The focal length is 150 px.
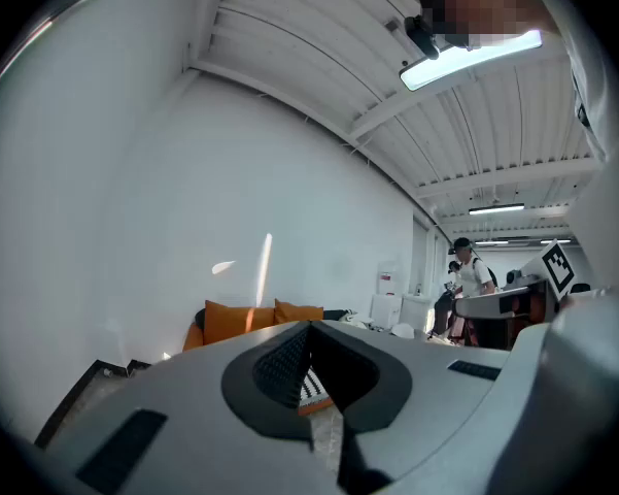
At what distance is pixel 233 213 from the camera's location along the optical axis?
1.113m

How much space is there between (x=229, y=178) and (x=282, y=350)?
4.381 ft

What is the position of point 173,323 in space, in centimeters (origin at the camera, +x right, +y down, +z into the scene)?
(-96.1, 54.4, 82.8)

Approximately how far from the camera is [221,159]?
3.453 feet

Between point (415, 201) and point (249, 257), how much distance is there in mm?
3330

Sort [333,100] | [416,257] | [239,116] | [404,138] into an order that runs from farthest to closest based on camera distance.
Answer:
1. [416,257]
2. [404,138]
3. [333,100]
4. [239,116]

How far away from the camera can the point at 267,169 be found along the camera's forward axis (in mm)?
1262

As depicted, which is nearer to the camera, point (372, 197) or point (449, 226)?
point (372, 197)

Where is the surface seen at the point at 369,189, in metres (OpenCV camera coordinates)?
(0.832, -0.808, 2.010)

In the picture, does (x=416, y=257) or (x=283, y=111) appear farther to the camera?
(x=416, y=257)

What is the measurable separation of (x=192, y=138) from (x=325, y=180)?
1328 mm

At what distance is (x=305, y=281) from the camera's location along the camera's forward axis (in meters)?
1.425

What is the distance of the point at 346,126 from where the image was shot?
156.8 centimetres

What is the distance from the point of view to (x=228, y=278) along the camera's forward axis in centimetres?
107.7

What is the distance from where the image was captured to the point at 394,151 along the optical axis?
1839 millimetres

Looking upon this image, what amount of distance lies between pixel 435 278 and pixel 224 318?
484.0 cm

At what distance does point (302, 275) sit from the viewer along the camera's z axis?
1.410 meters

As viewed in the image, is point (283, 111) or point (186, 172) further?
point (283, 111)

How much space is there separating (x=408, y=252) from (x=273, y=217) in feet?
8.153

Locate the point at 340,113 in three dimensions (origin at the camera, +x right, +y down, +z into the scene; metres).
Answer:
(0.374, -1.589, 1.490)

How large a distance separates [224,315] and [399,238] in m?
2.601

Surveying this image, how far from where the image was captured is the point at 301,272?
140.4 centimetres

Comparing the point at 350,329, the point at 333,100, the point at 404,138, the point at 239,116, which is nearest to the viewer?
the point at 350,329
